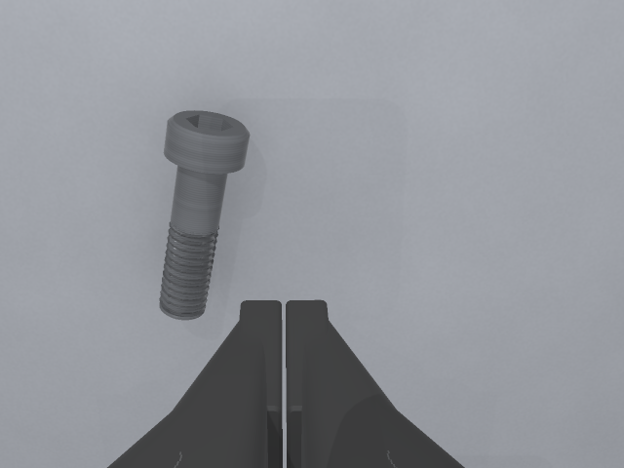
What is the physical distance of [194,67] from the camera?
0.138 m

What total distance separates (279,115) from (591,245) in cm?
7.3

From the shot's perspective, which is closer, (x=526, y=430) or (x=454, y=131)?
(x=454, y=131)

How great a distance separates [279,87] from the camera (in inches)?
5.52

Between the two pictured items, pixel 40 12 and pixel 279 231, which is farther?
pixel 279 231

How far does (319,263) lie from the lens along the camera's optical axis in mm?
158

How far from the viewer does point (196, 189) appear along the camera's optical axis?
13.5 cm

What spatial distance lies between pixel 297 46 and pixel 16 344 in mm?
93

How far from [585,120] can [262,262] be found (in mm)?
72

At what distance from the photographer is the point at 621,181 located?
15.3cm

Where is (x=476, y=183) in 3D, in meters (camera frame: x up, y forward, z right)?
(0.010, 0.151, 0.034)

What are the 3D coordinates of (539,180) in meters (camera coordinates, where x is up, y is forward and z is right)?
(0.011, 0.152, 0.047)

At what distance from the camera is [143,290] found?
0.159 meters

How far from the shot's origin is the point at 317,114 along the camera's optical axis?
143mm

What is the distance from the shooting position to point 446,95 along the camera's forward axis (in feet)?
0.468

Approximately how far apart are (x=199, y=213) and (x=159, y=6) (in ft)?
0.127

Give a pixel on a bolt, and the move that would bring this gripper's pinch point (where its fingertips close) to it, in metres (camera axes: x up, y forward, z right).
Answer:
(197,204), offset (0.023, 0.011, -0.017)

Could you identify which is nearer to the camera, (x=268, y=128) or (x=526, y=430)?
(x=268, y=128)
